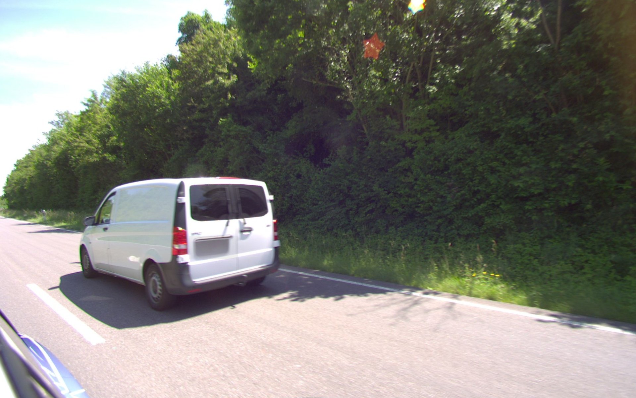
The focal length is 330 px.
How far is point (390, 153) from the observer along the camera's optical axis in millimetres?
10815

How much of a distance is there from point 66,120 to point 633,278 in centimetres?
6870

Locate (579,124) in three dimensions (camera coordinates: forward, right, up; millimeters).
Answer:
(7792, 6278, 1683)

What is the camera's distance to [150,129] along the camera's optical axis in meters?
22.3

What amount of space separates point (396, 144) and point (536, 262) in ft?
16.5

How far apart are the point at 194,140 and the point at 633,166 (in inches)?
825

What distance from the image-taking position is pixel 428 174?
386 inches

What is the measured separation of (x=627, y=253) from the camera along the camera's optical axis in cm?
682

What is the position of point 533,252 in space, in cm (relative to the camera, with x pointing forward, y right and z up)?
(771, 515, -123)

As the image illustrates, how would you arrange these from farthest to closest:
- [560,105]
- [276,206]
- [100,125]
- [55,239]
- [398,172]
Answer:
[100,125]
[55,239]
[398,172]
[560,105]
[276,206]

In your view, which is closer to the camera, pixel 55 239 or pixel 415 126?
pixel 415 126

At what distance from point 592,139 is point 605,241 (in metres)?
2.34

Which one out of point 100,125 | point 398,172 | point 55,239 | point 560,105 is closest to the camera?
point 560,105

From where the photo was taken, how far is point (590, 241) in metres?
7.39

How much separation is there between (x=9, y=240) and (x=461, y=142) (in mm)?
18565

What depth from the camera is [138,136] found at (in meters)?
24.2

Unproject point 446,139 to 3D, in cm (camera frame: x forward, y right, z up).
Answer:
(1007, 408, 173)

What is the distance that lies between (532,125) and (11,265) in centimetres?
1339

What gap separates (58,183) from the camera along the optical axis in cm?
4210

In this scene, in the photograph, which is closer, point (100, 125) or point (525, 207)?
point (525, 207)

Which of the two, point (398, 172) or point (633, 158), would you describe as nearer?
point (633, 158)

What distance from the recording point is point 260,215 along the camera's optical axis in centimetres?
315

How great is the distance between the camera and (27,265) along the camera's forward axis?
820cm
